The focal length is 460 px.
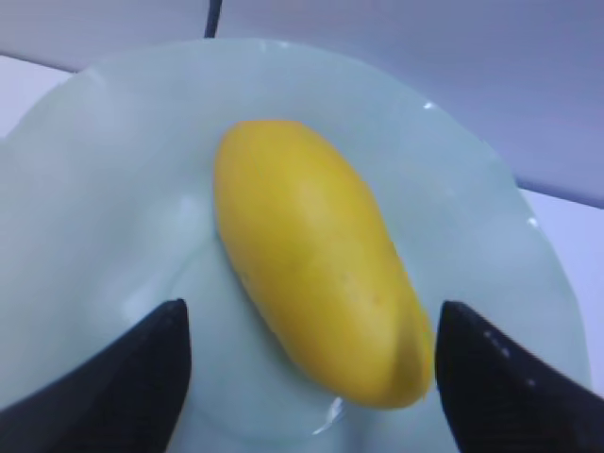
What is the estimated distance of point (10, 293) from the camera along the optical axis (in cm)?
13.4

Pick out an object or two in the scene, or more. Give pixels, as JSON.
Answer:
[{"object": "smooth oval yellow-orange mango", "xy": [317, 260]}]

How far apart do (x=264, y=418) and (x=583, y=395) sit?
0.391 ft

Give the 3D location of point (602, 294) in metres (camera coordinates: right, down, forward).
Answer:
(0.159, 0.046, 0.249)

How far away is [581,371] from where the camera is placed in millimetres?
163

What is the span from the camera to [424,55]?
193 millimetres

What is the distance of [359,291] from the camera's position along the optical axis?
0.135 m

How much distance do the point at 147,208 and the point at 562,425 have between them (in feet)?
0.462

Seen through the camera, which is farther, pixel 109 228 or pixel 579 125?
pixel 579 125

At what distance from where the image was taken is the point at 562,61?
0.195 metres

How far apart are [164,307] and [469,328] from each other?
7.0cm

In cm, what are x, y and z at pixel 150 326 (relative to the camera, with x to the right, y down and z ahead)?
(-3.3, 2.5, 10.0)

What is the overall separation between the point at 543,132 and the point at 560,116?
0.012 meters

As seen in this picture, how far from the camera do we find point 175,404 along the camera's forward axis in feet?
0.355

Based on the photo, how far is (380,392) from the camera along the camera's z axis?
0.425 feet

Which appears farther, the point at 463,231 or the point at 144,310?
the point at 463,231

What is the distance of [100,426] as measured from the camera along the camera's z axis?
7.2 cm

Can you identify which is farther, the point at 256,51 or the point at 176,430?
the point at 256,51
